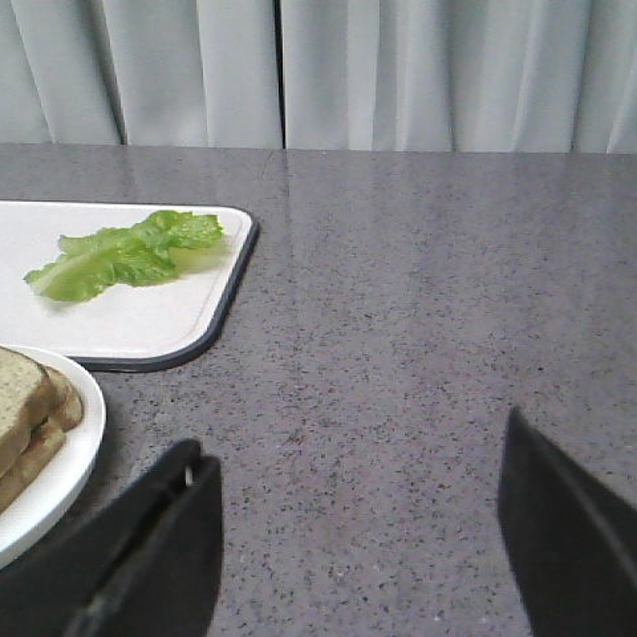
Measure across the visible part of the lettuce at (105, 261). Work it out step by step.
Physical span ≈ 15.0 cm
Opposite edges: (28, 282), (222, 230)
Span in pixels = √((222 - 28)² + (282 - 230)²) = 201 px
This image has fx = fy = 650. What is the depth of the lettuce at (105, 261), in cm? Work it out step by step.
Distance = focal length × physical span / span in pixels = 650 × 15.0 / 201 = 48.5 cm
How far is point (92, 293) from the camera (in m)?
0.493
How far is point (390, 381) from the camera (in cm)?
41.6
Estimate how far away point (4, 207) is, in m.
0.625
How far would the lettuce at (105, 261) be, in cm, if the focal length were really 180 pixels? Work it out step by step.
Distance = focal length × physical span / span in pixels = 180 × 15.0 / 201 = 13.4 cm
